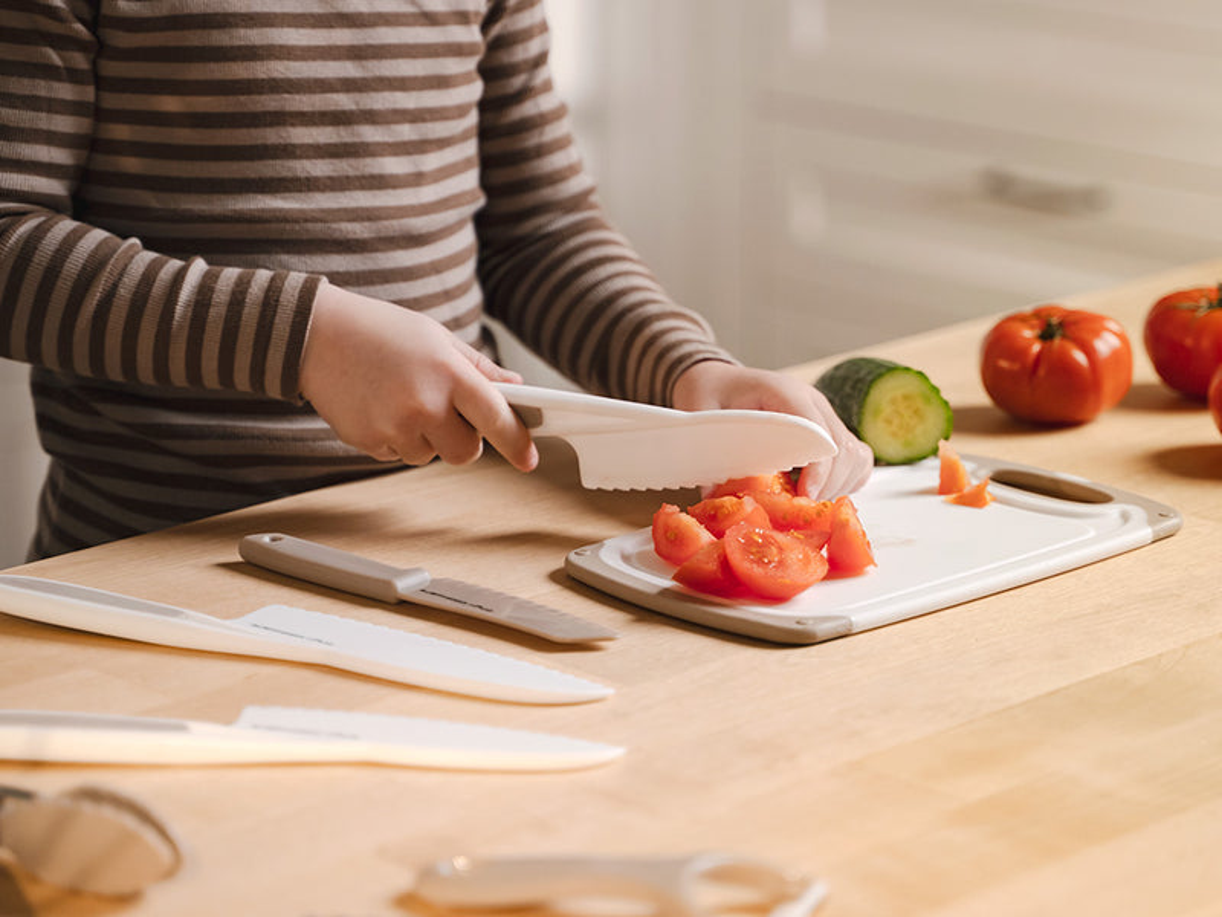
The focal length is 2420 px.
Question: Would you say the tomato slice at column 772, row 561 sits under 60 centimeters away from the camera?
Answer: No.

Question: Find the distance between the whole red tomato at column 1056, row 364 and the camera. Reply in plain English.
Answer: The distance from the camera to the whole red tomato at column 1056, row 364 comes out to 128.7 centimeters.

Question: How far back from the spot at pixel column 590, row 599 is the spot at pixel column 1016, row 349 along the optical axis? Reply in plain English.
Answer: Depth-wise, the spot at pixel column 1016, row 349 exceeds the spot at pixel column 590, row 599 by 23.5 centimeters.

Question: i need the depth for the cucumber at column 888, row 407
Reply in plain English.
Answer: From the viewpoint of this photo, the cucumber at column 888, row 407 is 122.8 centimeters away.

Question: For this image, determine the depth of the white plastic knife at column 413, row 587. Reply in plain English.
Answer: From the look of it, the white plastic knife at column 413, row 587 is 106.3 centimeters from the camera.

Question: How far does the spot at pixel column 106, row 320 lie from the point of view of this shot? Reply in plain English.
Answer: In this image, the depth of the spot at pixel column 106, row 320 is roughly 116.1 centimeters.

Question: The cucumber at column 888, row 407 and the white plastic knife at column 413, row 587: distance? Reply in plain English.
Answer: The distance from the cucumber at column 888, row 407 to the white plastic knife at column 413, row 587 is 29.3 centimeters.

